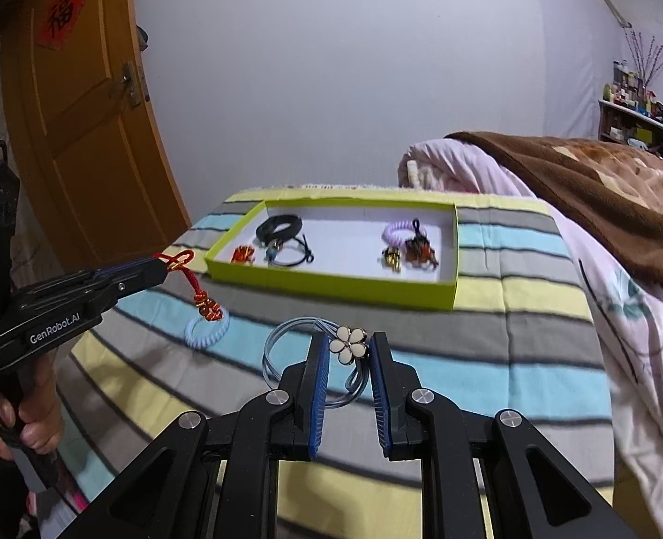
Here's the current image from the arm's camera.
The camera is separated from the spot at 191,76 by 97.3 cm.
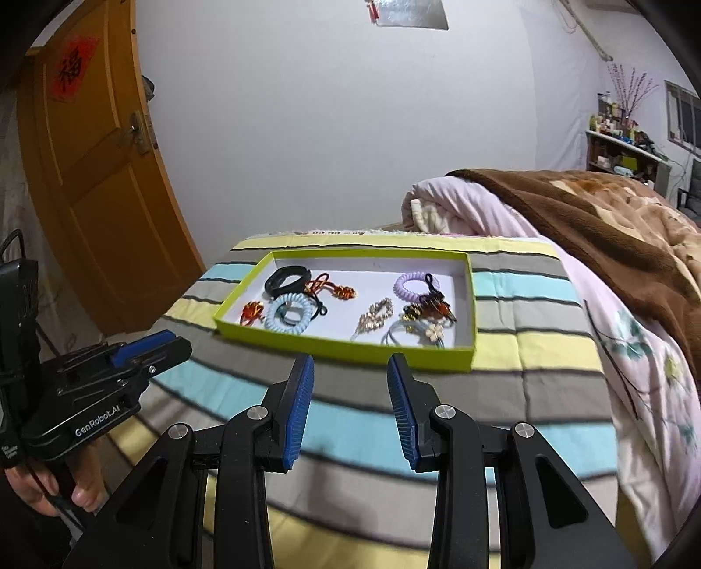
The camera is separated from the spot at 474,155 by 122.8 cm.
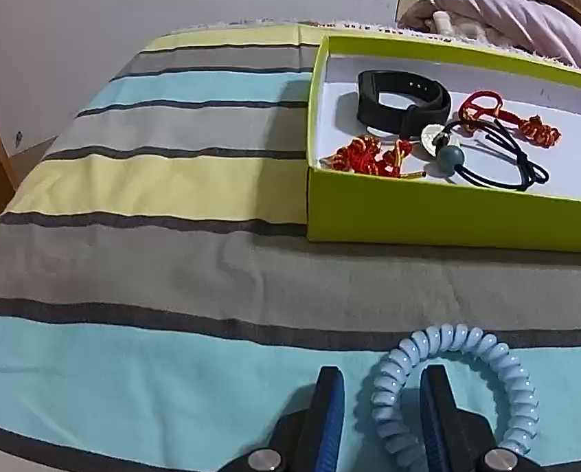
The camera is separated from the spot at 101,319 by 14.0 cm.
